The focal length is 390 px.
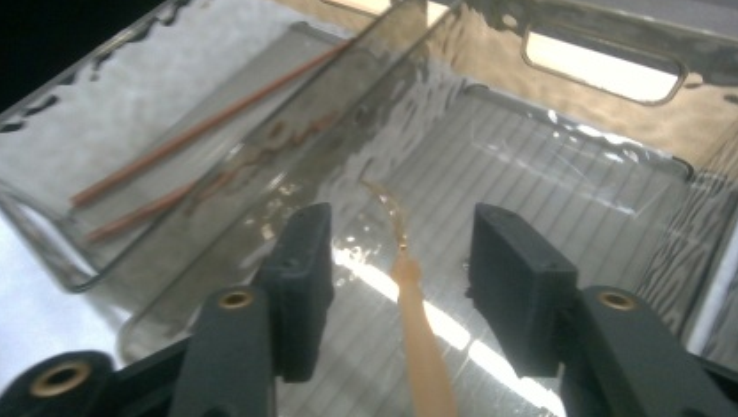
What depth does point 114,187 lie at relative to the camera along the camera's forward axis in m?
0.284

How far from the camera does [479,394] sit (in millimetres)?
180

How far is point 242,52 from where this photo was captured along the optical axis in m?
0.334

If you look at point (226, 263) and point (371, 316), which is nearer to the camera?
point (226, 263)

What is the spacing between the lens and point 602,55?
215 millimetres

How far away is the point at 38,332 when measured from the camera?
0.233 m

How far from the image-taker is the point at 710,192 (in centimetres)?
17.1

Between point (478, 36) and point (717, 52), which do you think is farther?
point (478, 36)

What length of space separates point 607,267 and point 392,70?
15.3cm

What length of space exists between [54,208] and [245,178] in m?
0.174

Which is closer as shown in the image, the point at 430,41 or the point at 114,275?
the point at 114,275

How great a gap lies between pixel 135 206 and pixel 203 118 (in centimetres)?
8.8

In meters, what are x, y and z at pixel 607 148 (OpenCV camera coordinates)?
(0.149, -0.038, 0.241)

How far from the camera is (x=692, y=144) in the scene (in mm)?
215

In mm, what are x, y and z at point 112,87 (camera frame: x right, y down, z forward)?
(-178, -84, 265)

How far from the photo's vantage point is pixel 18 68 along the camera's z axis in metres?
0.398

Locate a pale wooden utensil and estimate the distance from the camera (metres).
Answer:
(423, 336), 0.197 metres

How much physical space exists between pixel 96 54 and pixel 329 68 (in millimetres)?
164
